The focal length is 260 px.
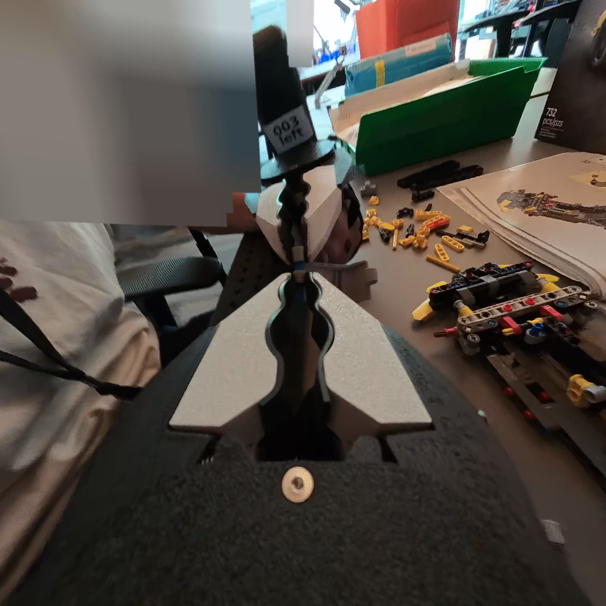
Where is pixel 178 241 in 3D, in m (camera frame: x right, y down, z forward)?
(-1.061, -0.526, 2.253)

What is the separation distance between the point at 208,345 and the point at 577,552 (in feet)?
0.623

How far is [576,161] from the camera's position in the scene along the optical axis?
0.359 metres

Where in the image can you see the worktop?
(389, 322)

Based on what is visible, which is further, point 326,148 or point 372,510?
point 326,148

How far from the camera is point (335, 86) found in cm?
220.5

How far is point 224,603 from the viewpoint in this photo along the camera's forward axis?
0.122 feet

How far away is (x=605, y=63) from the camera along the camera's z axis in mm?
328

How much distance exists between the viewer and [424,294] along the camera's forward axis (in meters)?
0.258

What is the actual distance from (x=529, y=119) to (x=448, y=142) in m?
0.194

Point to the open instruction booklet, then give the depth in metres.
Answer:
(539, 220), 0.285 metres

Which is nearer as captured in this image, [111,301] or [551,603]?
[551,603]

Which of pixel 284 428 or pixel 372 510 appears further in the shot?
pixel 284 428

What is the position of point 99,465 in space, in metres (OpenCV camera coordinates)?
(-0.043, 0.035, 0.056)

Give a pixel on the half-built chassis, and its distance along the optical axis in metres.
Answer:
(505, 305), 0.193 metres

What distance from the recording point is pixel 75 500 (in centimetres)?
5.1

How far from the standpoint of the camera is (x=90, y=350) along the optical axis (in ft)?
0.855

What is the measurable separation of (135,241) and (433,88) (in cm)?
258.7

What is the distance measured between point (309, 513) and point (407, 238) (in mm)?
328

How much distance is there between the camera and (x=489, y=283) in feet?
0.693
